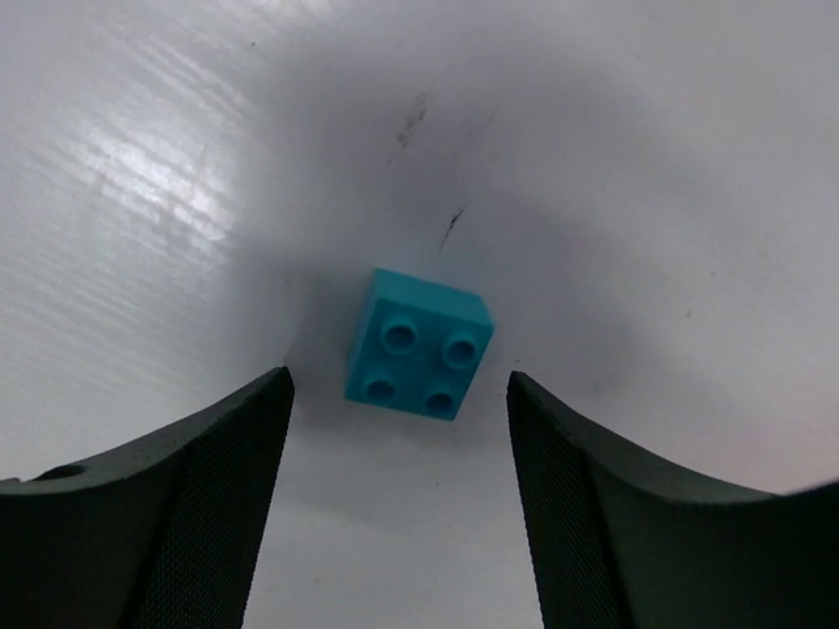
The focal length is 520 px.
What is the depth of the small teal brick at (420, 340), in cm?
14.0
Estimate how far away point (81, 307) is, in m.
0.136
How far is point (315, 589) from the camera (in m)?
0.194
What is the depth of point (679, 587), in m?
0.058
